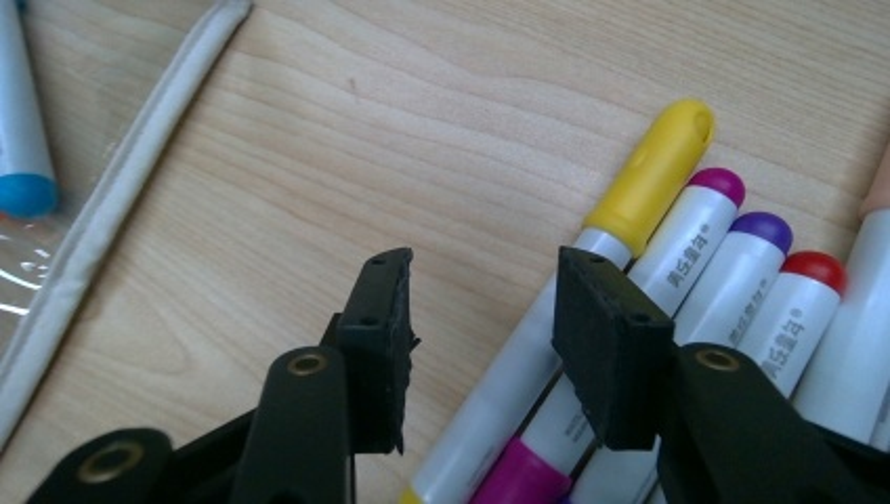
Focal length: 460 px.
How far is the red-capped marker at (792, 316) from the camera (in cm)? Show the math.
Real span ≈ 1.6 cm
Opposite edges: (762, 301), (821, 332)
Apparent span = sqrt((821 - 762)^2 + (332 - 301)^2) = 67 px
Depth = focal length * real span / apparent span = 460 * 1.6 / 67 = 11.0 cm
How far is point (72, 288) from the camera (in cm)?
13.8
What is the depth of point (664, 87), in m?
0.140
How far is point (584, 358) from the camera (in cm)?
8.0
